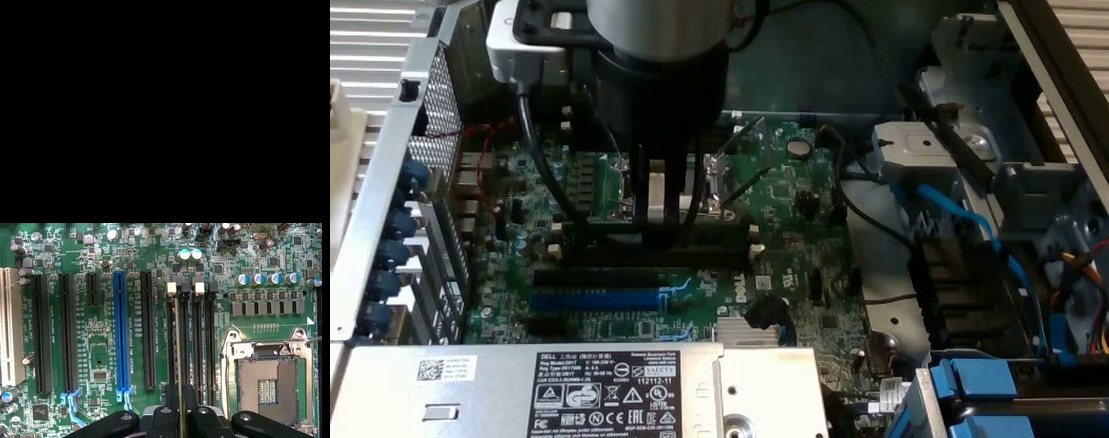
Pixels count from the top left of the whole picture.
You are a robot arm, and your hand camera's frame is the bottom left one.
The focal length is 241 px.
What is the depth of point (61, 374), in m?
0.188
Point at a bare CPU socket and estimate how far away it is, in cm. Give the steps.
Position in the image: (268, 383)
Edge pixels: (223, 378), (312, 377)
Size in pixels = √((312 - 223)² + (378 - 377)²) = 89 px
Physical size ≈ 7.5 cm
Depth = focal length · physical size / size in pixels = 241 · 7.5 / 89 = 20.3 cm
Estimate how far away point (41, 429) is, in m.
0.188
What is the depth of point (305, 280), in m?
0.196
